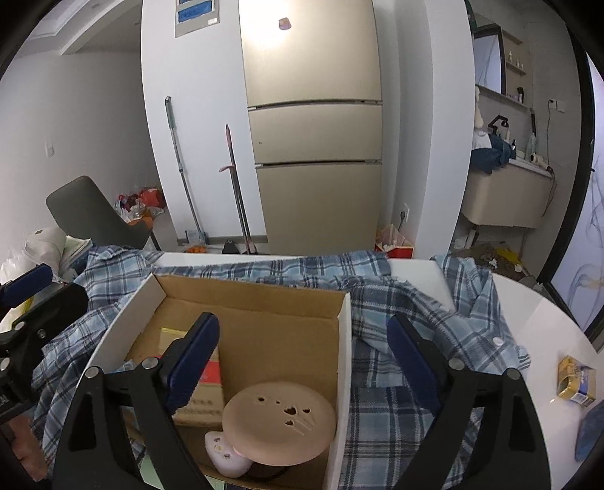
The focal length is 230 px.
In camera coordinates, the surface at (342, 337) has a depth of 19.6 cm.
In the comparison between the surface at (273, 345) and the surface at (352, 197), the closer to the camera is the surface at (273, 345).
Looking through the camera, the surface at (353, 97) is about 71.2 cm away.
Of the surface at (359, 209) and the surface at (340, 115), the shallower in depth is the surface at (340, 115).
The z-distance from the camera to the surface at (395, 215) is 144.8 cm.
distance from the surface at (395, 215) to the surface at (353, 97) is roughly 91.8 cm
